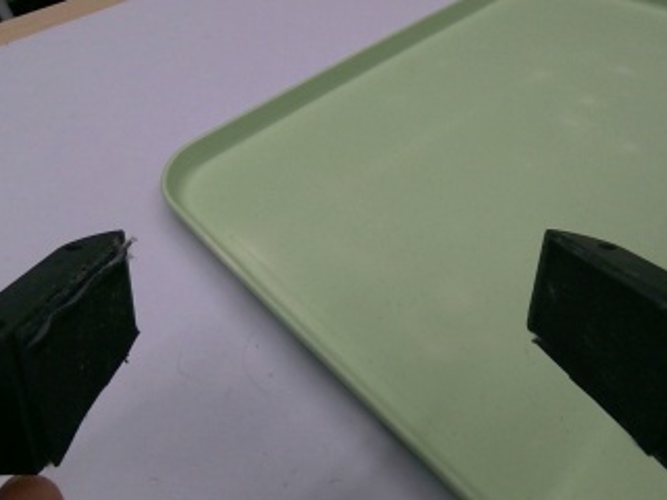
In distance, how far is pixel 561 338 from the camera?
0.314 ft

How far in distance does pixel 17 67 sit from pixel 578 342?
38.8 cm

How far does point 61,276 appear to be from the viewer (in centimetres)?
7.2

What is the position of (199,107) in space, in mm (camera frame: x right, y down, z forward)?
(-86, -91, 282)

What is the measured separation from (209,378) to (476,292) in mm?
114

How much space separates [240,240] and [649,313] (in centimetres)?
16.5

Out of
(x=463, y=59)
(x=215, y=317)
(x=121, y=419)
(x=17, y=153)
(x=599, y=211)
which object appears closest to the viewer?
(x=121, y=419)

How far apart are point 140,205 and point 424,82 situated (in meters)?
0.189

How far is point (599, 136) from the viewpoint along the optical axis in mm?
258

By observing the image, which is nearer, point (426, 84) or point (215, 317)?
point (215, 317)

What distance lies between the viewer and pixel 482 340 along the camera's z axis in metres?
0.180

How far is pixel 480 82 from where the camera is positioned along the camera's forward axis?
292mm

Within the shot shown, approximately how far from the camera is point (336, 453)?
0.155m

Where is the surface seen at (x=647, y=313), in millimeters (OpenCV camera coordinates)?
(50, 10, 76)

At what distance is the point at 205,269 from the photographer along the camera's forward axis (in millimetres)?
203

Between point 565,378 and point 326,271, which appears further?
point 326,271

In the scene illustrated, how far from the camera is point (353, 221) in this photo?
0.714 feet

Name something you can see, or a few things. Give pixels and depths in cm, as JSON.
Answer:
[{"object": "tray", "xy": [484, 196], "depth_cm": 22.9}]
